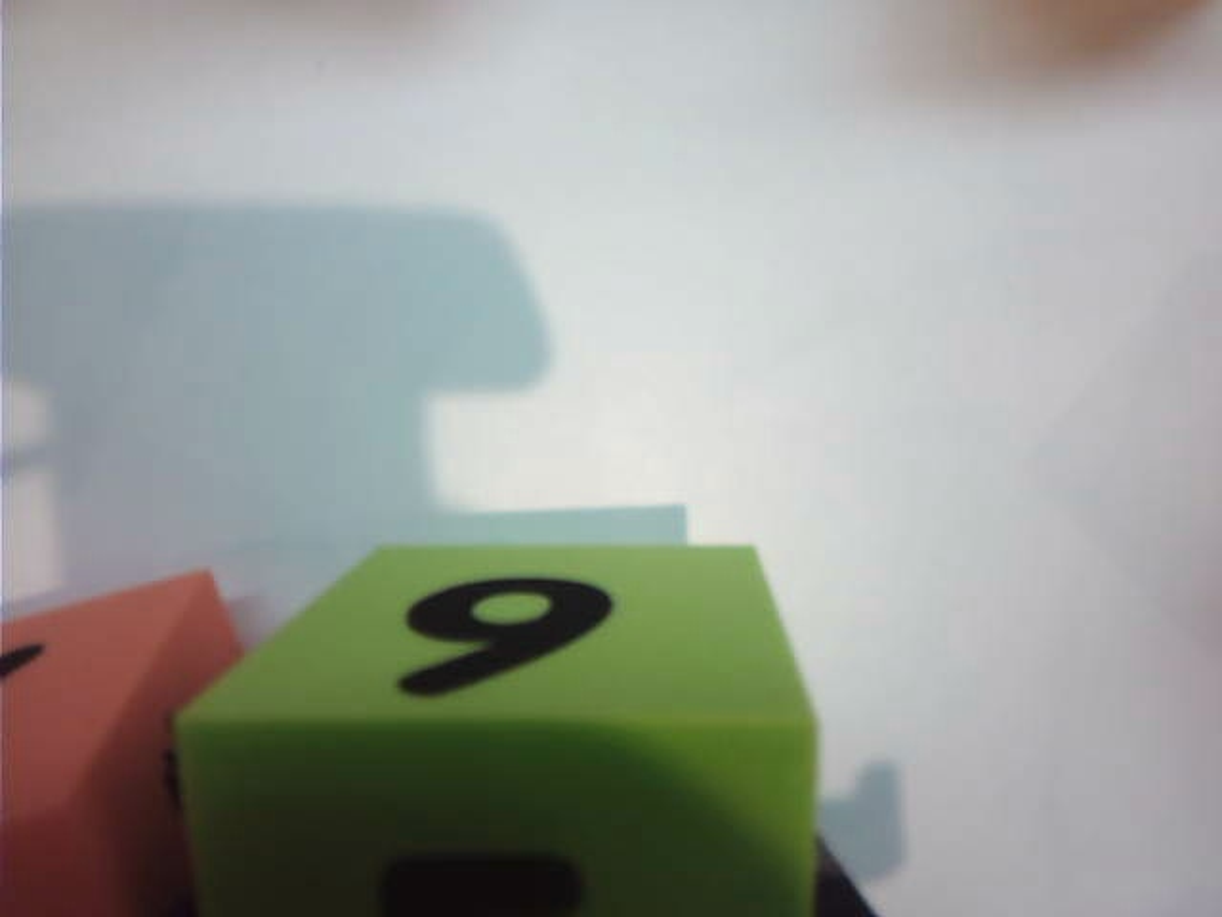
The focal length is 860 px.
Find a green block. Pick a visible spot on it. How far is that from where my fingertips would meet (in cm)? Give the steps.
Where the fingertips would meet: pixel (542, 808), depth ≈ 9.5 cm
Green block: pixel (485, 730), depth ≈ 6.7 cm
Forward = object depth - fingertip depth = 6.7 - 9.5 = -2.8 cm
Right of the fingertips ≈ -0.2 cm
Down from the fingertips ≈ -1.7 cm
Distance = √(forward² + right² + down²) = √((-2.8)² + (-0.2)² + (-1.7)²) = 3.3 cm
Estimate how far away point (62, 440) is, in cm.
12.6
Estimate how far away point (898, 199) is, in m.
0.140
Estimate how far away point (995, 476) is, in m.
0.144
